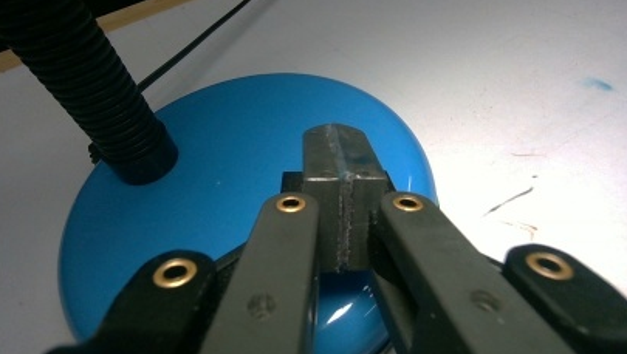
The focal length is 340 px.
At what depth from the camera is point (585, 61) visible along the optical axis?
0.171 m

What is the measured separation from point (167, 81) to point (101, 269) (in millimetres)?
142

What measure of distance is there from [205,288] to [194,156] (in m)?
0.090

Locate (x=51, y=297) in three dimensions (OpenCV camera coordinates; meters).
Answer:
(-0.101, 0.047, 0.128)

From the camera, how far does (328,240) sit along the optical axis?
0.072 meters

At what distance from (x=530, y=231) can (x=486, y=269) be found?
0.091m

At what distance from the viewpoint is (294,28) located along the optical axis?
0.762 feet

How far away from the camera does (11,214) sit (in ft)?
0.521

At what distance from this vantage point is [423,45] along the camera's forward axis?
0.199 metres

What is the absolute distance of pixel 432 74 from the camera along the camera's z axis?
0.181 meters

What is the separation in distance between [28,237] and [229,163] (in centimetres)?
10.4

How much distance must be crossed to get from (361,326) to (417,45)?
169 millimetres

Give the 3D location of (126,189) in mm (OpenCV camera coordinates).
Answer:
(-71, 5, 125)

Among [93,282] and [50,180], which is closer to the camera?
[93,282]

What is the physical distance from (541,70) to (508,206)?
91 millimetres

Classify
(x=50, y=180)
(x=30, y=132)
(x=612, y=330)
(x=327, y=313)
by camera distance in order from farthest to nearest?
1. (x=30, y=132)
2. (x=50, y=180)
3. (x=327, y=313)
4. (x=612, y=330)

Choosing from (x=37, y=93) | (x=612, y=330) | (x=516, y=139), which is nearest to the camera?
(x=612, y=330)

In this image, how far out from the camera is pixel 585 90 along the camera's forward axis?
0.519 ft

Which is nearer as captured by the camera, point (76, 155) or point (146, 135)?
point (146, 135)

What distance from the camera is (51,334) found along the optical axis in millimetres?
119

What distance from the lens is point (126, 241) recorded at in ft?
0.363

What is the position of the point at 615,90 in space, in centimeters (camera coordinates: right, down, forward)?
(14.0, -4.0, 15.6)

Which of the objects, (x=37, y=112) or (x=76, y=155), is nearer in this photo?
(x=76, y=155)
